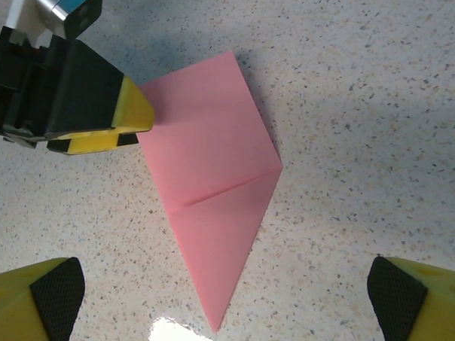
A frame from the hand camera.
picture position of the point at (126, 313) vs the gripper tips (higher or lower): lower
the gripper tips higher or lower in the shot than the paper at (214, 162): lower
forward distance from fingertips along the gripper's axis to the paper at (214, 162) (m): 0.142
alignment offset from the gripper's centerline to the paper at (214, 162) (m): left: 0.007 / down: 0.031
